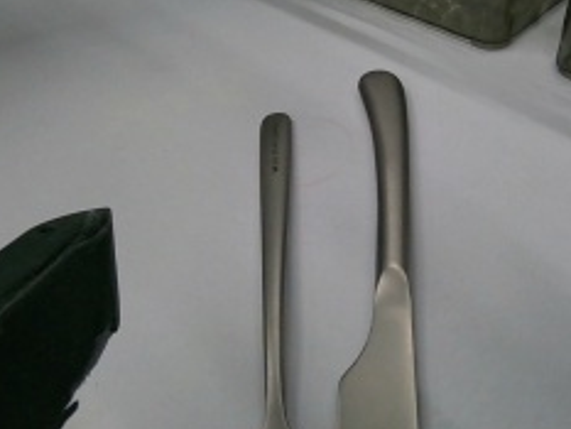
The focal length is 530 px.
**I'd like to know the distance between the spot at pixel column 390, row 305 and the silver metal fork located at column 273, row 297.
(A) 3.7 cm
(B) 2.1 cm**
(A) 3.7 cm

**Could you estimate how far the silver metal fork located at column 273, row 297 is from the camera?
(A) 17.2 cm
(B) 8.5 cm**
(A) 17.2 cm

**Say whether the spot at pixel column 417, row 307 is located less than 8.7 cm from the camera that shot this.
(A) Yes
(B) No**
(B) No

